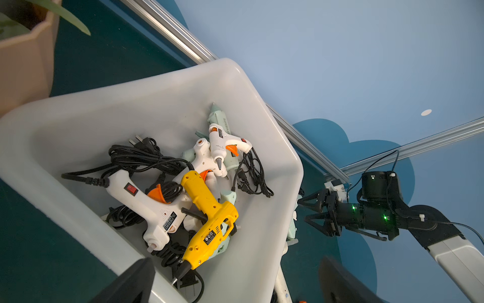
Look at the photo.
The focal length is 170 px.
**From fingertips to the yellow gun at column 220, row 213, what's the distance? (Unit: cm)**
17.1 centimetres in a straight line.

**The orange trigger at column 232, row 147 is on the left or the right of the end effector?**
Looks like left.

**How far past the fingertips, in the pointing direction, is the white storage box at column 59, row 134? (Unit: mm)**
86 millimetres from the fingertips.

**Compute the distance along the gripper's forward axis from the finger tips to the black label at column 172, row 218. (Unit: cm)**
Roughly 12.0 centimetres ahead of the tips.

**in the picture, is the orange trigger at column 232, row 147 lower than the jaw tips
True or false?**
False.

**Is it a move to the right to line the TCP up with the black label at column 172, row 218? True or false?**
False

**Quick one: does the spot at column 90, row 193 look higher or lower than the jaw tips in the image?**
In the image, the spot at column 90, row 193 appears higher than the jaw tips.

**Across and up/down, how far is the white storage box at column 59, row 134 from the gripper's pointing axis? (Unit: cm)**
Go 16.2 centimetres to the left and 4.1 centimetres up.

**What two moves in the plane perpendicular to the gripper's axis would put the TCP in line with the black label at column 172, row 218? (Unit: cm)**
In the gripper frame, pointing the fingers straight at the black label at column 172, row 218 calls for a shift of 9.5 centimetres to the left and 8.6 centimetres down.

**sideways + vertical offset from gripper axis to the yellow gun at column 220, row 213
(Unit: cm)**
The in-plane displacement from the gripper axis to the yellow gun at column 220, row 213 amounts to 2.8 centimetres to the left and 9.6 centimetres down.

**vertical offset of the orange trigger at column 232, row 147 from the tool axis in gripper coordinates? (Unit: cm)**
The up/down offset of the orange trigger at column 232, row 147 from the tool axis, in the end effector's frame, is 4.7 centimetres down.

